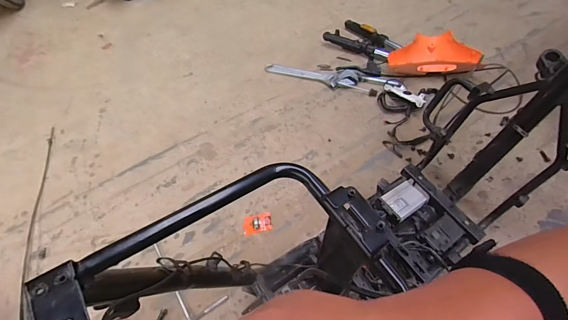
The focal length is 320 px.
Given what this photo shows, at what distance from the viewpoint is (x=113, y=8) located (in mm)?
1751

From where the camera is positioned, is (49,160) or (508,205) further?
(49,160)

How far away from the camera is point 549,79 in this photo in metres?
0.57

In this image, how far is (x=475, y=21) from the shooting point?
48.71 inches

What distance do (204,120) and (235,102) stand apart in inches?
4.95

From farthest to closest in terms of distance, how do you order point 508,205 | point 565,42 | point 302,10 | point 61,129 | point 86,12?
point 86,12
point 302,10
point 61,129
point 565,42
point 508,205

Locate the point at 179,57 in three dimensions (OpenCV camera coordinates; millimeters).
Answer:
(-436, -432, 1379)

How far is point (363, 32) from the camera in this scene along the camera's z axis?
1.26 meters

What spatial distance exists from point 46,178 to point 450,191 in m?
1.21

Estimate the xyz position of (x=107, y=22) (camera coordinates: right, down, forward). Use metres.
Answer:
(-0.875, -0.685, 1.656)

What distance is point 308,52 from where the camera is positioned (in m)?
1.26

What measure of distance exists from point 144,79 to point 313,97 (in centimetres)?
70.4

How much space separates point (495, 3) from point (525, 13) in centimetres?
12.9

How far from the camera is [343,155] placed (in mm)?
954

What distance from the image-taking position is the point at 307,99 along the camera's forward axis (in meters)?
1.11

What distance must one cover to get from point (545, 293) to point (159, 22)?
5.688 ft

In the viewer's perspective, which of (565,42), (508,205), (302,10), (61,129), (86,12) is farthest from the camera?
(86,12)

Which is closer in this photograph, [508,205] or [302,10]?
[508,205]

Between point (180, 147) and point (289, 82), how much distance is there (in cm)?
44.5

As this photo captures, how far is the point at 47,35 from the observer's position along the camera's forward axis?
1658mm

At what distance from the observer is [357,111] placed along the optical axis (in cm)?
105.4

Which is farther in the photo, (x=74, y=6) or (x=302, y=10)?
(x=74, y=6)

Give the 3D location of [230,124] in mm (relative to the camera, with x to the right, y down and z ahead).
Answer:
(-177, -122, 1101)
